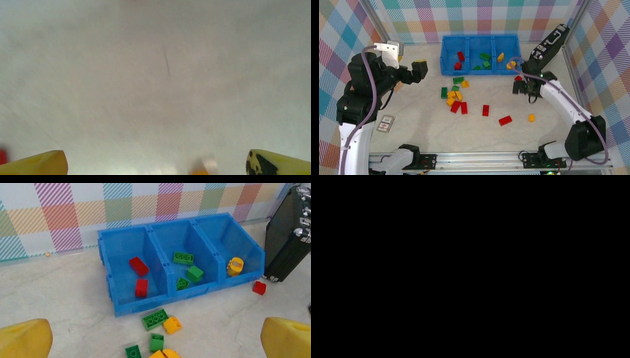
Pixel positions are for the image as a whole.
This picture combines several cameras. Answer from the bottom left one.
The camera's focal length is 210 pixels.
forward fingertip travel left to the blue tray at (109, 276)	364 millimetres
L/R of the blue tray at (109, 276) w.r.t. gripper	left
